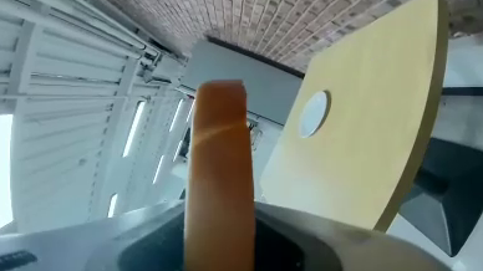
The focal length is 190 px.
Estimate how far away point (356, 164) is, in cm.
30.0
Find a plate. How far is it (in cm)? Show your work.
Location: (313, 113)
Opposite edges: (304, 137), (323, 90)
Size in the image = √((323 - 304)² + (137 - 90)²) = 51 px
Physical size ≈ 15.3 cm
Depth = focal length × physical size / size in the image = 190 × 15.3 / 51 = 57.0 cm
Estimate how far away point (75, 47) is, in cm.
193.8
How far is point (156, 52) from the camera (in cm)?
330.6
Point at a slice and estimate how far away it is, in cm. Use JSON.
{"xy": [218, 210], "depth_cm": 6.8}
